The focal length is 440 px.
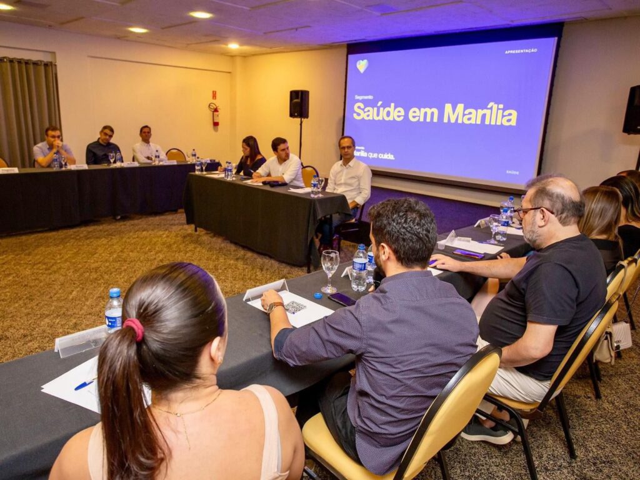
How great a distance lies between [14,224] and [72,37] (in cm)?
464

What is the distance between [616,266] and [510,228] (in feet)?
4.71

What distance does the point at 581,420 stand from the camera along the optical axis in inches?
91.9

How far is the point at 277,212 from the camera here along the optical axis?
452cm

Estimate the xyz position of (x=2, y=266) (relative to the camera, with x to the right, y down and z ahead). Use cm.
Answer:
(-301, 25, 416)

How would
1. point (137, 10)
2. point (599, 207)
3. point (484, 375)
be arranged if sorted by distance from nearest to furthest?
point (484, 375)
point (599, 207)
point (137, 10)

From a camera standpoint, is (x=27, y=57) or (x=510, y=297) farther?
(x=27, y=57)

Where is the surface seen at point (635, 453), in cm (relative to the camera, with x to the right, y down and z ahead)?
(152, 103, 211)

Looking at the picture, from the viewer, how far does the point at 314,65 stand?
357 inches

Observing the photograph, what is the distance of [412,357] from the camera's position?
3.84 feet

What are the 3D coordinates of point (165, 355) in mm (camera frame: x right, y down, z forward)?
(-280, 210, 793)

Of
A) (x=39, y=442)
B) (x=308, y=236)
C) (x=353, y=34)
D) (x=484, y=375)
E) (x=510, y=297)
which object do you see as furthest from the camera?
(x=353, y=34)

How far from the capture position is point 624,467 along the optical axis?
2.01 m

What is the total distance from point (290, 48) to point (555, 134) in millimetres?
5332

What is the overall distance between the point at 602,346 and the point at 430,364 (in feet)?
6.24

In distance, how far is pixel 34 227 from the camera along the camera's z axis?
5.15 m

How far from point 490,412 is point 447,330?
121 cm

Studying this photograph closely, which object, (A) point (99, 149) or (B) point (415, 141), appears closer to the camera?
(A) point (99, 149)

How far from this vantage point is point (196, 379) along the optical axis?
85 cm

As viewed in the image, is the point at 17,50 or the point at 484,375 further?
the point at 17,50

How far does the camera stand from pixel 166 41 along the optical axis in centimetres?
856

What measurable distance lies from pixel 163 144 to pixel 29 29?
118 inches

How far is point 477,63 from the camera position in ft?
22.4
